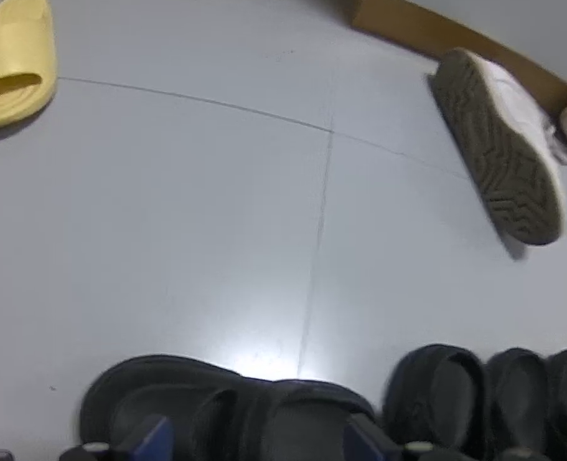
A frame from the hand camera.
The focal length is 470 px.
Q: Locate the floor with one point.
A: 198,201
